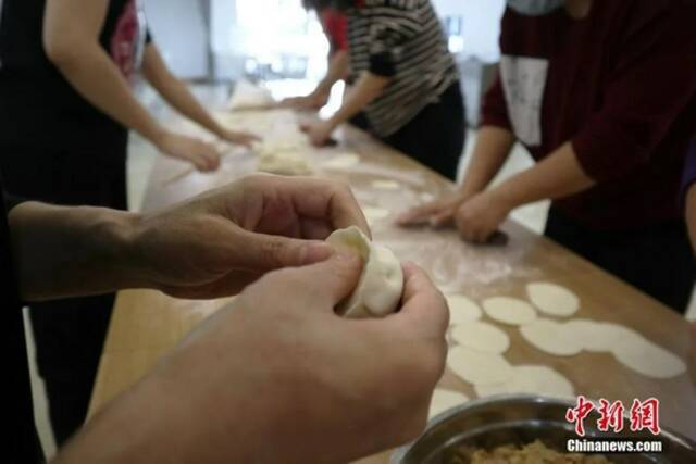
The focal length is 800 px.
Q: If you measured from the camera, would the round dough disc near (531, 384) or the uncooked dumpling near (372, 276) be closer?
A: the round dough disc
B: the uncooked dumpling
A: B
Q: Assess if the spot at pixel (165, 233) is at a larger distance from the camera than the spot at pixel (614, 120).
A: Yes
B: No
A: B
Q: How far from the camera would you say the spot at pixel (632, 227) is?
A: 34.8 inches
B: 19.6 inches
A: A
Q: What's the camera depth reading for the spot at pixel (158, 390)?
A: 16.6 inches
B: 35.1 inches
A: A
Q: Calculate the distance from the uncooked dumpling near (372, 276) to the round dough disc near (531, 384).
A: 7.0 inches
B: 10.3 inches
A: B
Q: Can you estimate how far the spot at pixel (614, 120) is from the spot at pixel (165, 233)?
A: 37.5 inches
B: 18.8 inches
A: B
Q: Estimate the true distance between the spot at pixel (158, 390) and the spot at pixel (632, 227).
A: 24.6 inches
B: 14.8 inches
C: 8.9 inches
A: A
